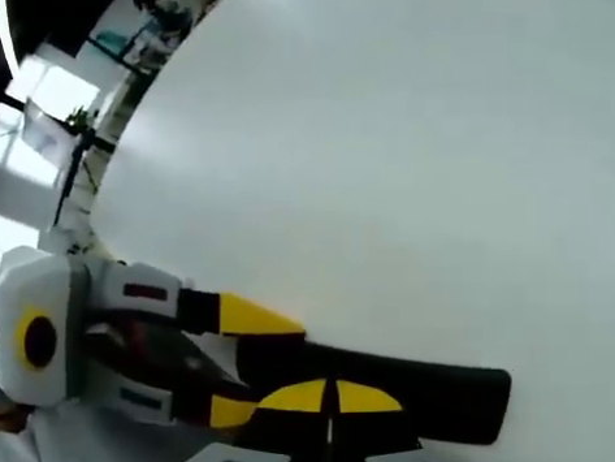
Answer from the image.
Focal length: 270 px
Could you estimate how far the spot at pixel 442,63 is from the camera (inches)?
Approx. 6.4 in
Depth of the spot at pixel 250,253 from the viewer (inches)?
Approx. 8.0 in
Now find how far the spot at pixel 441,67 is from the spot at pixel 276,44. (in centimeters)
Approx. 22.6 cm
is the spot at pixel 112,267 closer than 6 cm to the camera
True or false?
False
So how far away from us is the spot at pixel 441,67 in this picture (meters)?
Approx. 0.163 m
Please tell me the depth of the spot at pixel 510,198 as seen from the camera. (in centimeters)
Approx. 11.8 cm
